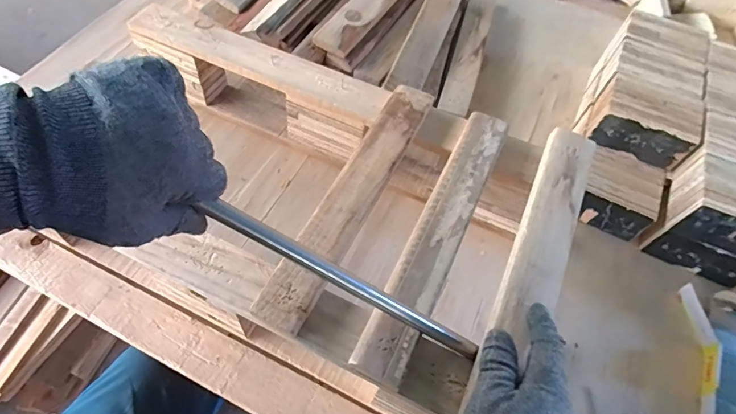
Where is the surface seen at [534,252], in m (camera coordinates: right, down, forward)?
(0.162, 0.046, 0.437)

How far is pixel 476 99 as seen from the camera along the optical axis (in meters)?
0.774

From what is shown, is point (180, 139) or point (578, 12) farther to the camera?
point (578, 12)

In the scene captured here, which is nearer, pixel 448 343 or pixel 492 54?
pixel 448 343

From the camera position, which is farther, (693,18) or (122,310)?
(693,18)

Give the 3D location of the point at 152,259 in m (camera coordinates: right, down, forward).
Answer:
(-0.223, 0.054, 0.423)

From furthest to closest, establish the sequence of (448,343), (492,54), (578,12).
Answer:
(578,12)
(492,54)
(448,343)

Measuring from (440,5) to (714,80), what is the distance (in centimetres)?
44.2

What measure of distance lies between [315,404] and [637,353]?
0.392 m

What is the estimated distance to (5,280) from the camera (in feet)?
3.214

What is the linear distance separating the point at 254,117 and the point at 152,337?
369 millimetres

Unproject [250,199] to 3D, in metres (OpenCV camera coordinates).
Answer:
(-0.171, -0.011, 0.608)

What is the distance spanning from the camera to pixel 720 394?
52.2 cm

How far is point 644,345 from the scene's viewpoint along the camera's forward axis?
0.546 m

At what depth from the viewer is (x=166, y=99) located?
25.7cm

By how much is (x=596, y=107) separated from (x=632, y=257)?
0.232 m

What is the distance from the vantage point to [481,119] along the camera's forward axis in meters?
0.558

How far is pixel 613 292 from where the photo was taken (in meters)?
0.583

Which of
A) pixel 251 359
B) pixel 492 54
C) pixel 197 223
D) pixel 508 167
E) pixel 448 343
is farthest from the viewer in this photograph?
pixel 492 54

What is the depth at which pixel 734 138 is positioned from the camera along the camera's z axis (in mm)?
611

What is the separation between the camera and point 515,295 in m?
0.411

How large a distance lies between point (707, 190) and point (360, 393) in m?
0.478
